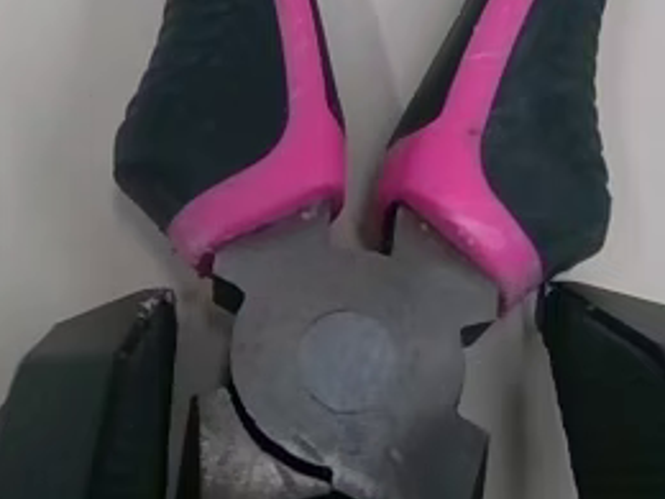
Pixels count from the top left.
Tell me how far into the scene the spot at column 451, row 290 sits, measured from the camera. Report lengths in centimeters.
About 8.6cm.
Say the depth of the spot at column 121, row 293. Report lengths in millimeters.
Roughly 105mm.
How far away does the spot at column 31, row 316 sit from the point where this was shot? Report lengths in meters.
Around 0.102m.
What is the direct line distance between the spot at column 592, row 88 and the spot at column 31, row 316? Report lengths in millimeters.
It's about 60mm.
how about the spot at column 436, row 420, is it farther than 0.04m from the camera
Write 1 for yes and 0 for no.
1
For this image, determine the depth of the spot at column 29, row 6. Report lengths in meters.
About 0.115m.
